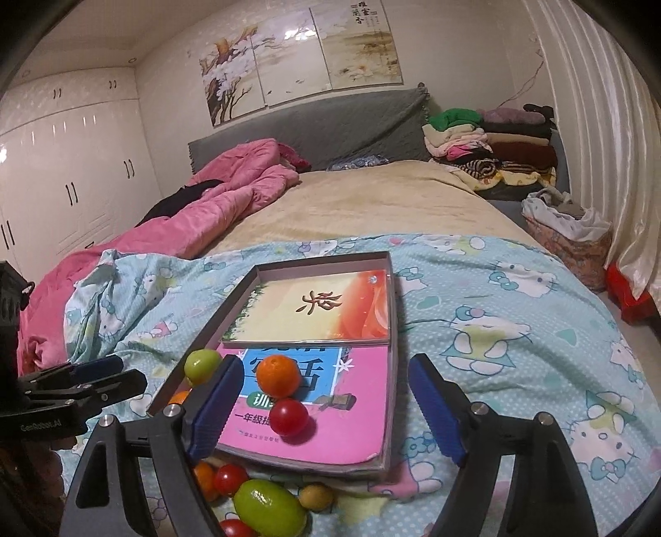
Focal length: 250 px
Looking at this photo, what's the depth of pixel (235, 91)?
Approx. 170.5 centimetres

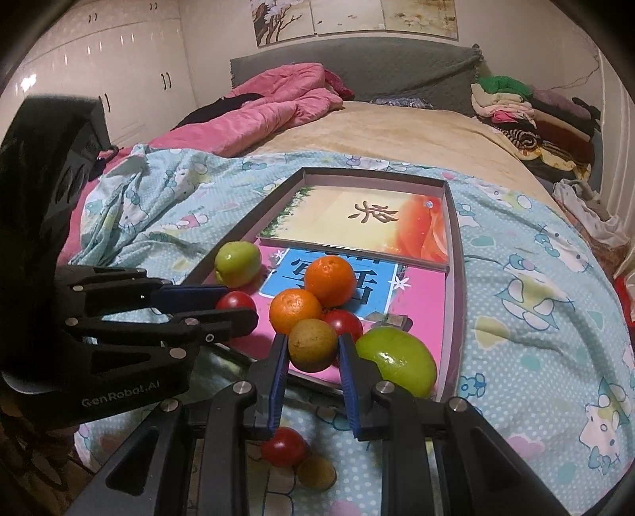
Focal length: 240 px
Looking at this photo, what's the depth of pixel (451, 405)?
Approx. 6.4 centimetres

